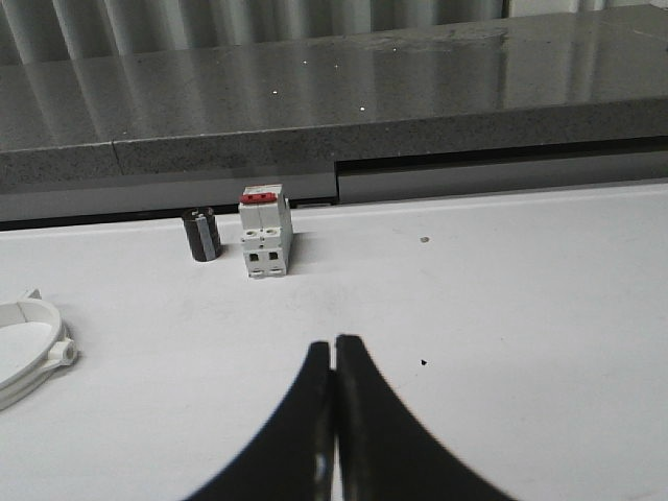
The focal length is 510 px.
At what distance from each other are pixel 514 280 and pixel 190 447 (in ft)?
0.919

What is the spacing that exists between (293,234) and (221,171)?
11.8 cm

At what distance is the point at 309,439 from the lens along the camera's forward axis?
74 mm

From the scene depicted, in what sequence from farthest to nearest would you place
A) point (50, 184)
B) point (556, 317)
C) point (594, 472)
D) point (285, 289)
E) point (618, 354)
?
point (50, 184)
point (285, 289)
point (556, 317)
point (618, 354)
point (594, 472)

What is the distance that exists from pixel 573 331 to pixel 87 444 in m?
0.333

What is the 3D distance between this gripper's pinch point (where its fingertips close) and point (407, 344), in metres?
0.265

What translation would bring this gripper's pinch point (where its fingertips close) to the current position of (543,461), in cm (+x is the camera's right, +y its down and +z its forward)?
(11.2, 8.9, 16.5)

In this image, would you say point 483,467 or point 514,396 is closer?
point 483,467

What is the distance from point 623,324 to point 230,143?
391 millimetres

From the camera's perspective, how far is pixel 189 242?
0.498 meters

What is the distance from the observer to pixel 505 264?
1.479 ft

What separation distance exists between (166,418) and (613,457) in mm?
264

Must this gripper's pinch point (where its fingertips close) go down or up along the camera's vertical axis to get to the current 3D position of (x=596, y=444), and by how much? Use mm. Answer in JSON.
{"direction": "down", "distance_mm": 82}

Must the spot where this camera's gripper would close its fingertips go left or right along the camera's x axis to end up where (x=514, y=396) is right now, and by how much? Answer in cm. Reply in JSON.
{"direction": "right", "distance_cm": 11.1}

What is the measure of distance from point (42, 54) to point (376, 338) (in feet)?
3.499

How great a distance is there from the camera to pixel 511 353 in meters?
0.356

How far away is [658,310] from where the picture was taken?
380 millimetres

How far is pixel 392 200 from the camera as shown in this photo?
22.81 inches

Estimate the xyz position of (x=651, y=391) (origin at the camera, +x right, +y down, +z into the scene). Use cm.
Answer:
(19.5, 9.3, 31.5)

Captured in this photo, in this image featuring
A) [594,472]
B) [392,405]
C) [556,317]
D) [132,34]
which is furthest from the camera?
[132,34]

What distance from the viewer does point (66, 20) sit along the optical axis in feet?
3.437

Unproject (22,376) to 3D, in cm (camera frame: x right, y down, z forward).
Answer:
(-21.5, 9.6, 36.2)

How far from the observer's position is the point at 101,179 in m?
0.574

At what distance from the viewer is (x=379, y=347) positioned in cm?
37.2

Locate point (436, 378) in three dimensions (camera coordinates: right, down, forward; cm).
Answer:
(7.0, 9.3, 34.2)

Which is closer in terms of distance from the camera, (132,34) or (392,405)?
(392,405)

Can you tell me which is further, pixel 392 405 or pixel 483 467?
pixel 483 467
